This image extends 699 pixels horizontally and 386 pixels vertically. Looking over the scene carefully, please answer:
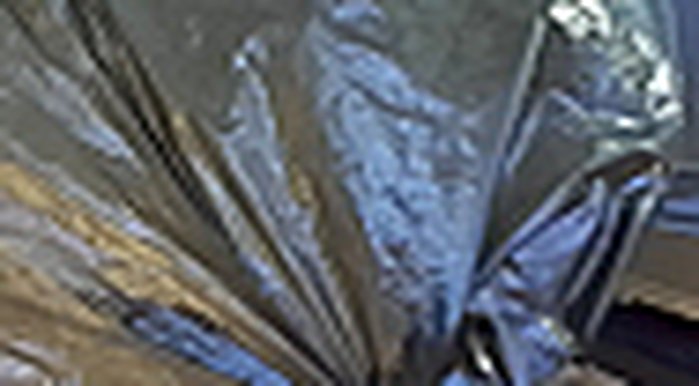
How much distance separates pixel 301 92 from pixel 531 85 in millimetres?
48

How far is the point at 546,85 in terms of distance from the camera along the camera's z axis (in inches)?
5.76

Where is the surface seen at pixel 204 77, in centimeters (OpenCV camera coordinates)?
(-3.0, -2.4, 13.5)

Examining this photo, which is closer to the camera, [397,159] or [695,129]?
[397,159]

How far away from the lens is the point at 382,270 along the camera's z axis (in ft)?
0.418

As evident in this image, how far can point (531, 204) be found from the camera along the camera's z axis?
0.142m

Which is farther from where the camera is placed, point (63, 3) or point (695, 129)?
point (695, 129)

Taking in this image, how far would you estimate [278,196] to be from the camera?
12.9 cm

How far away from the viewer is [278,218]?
0.421 ft

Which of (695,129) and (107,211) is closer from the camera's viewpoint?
(107,211)

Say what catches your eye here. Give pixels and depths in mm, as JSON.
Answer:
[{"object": "dark trash bag", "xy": [174, 100], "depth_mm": 134}]

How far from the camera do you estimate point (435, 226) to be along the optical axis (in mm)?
131

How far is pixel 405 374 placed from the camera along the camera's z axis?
4.99 inches

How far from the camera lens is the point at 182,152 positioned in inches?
5.19

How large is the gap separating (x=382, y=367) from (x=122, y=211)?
0.057 m

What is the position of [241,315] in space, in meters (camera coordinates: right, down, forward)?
(-0.020, 0.023, 0.127)

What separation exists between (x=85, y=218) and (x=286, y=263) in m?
0.041

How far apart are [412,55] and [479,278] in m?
0.047
